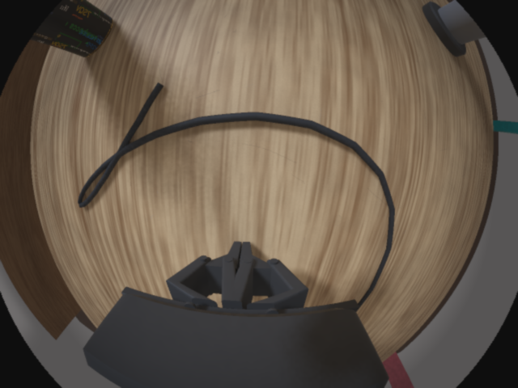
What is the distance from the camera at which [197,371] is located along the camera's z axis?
27 millimetres

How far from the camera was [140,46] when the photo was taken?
0.081 m

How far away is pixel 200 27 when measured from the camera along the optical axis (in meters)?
0.080

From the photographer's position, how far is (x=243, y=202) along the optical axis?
11.4 centimetres

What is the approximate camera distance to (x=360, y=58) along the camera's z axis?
0.085 m

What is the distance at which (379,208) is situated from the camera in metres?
0.115

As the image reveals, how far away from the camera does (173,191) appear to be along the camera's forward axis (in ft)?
0.368
